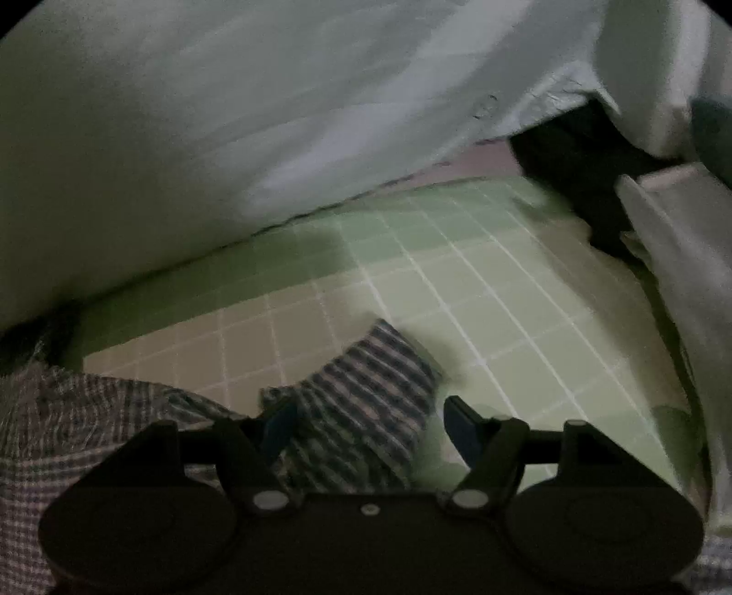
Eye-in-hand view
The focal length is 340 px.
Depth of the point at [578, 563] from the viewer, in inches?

It's roughly 1.3 inches from the lens.

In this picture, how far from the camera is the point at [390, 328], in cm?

Maybe 20.5 centimeters.

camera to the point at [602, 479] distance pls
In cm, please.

The camera is 5.4 centimeters from the point at [602, 479].

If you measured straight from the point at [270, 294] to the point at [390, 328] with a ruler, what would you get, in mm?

My estimate is 95 millimeters.

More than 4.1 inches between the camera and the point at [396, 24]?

Yes

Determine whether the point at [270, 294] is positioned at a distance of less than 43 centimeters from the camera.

Yes

